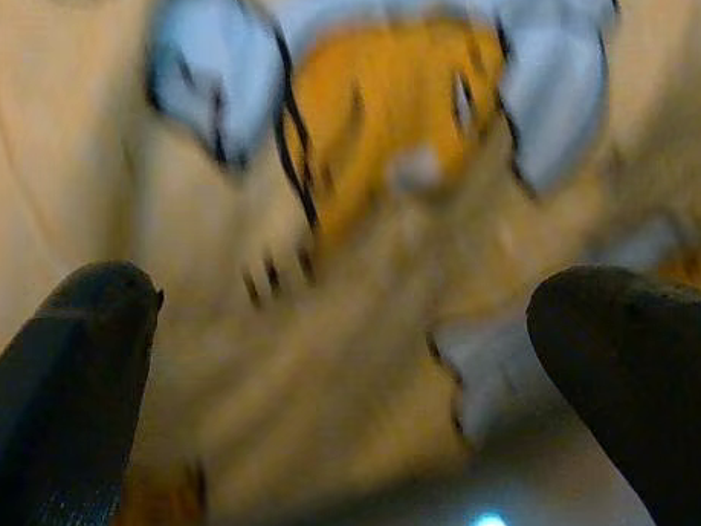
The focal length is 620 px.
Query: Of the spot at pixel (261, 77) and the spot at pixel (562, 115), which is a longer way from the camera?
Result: The spot at pixel (562, 115) is further away.
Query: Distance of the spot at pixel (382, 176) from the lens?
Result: Depth: 13.7 in.
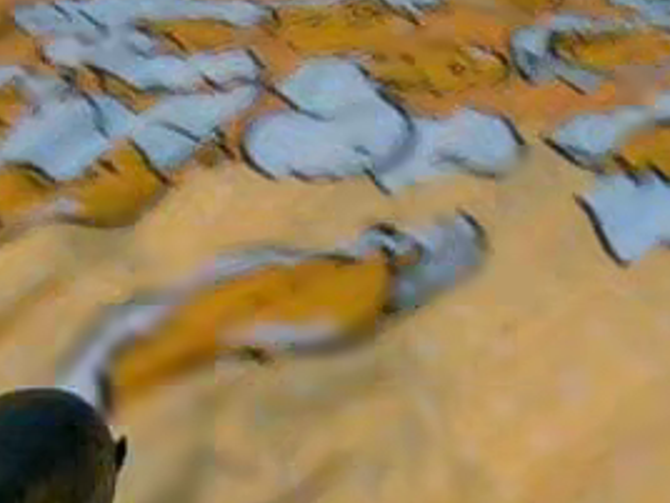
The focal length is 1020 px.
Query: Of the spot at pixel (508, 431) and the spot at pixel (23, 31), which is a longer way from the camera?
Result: The spot at pixel (23, 31) is further away.
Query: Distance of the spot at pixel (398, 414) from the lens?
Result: Depth: 15.2 in.
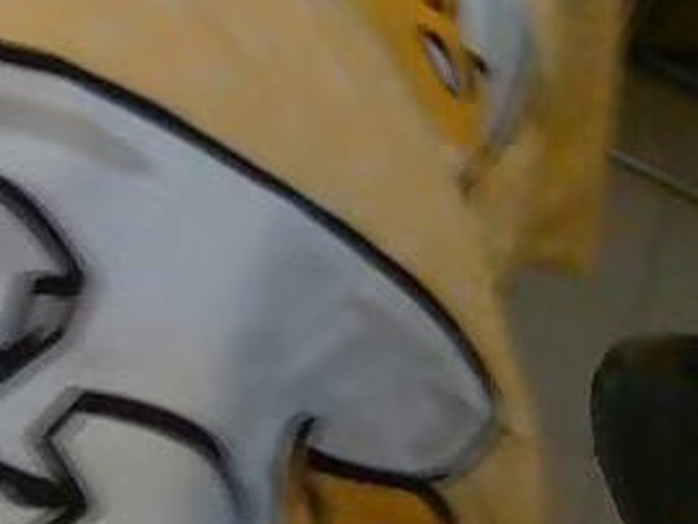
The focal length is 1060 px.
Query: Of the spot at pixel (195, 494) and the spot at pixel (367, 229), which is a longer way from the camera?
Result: The spot at pixel (367, 229) is further away.
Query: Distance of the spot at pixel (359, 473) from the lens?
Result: Depth: 12.7 in.
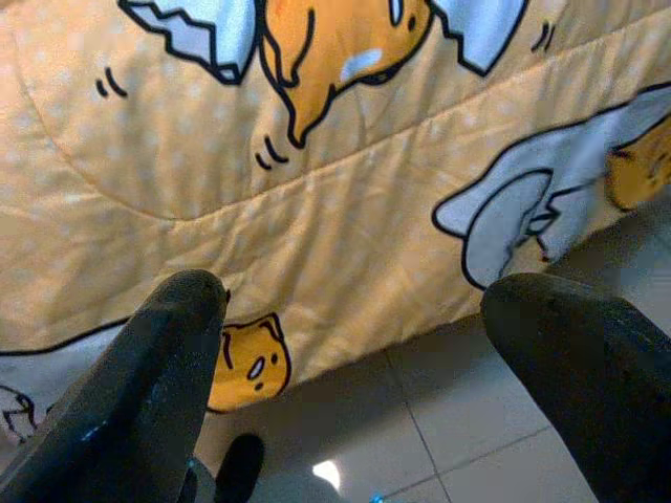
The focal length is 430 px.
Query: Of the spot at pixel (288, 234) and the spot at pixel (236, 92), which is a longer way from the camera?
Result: The spot at pixel (288, 234) is further away.
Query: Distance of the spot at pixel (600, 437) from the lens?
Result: Depth: 2.8 in.
